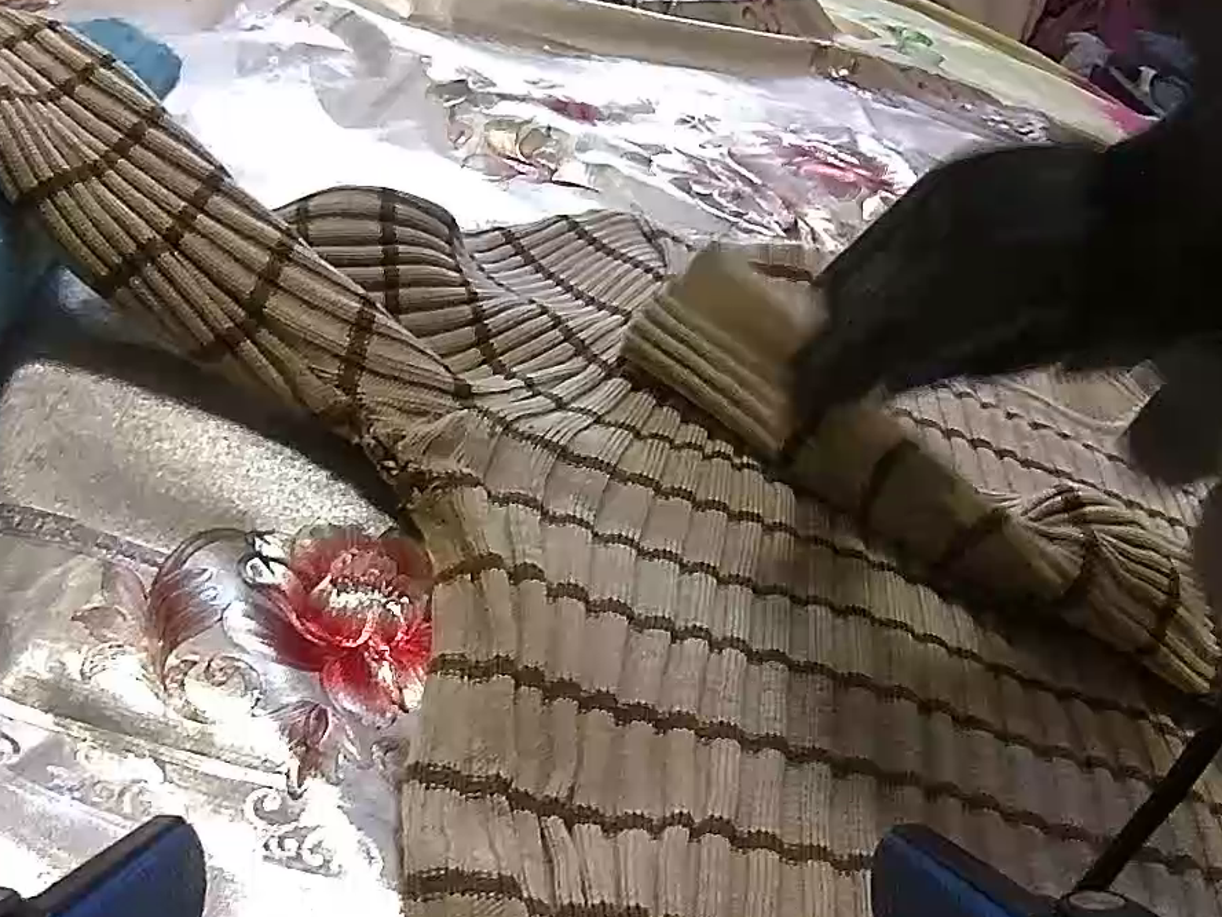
Suppose the image is cut down the middle and the two halves trade places. Would the red flower near (344,613) then sit in the left-hand half? -> no
Facing the lens head-on, would the red flower near (344,613) be off to your left or right? -> right
